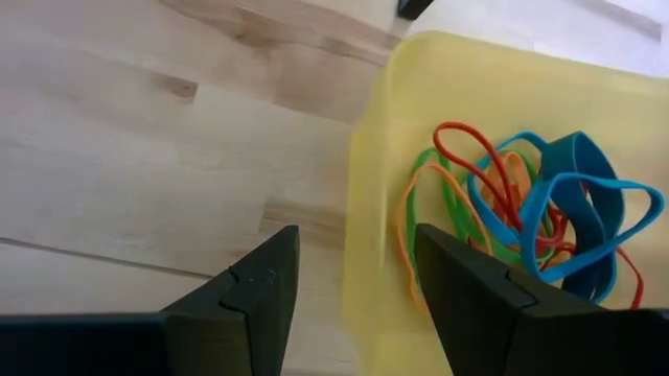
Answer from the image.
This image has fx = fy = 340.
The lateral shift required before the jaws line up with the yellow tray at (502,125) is 8.4cm right.
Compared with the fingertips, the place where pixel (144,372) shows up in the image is lower.
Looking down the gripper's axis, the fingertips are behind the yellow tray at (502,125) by 9.5cm.
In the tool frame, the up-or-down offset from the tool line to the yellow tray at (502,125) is 2.2cm up.
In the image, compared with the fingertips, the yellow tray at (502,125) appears higher.
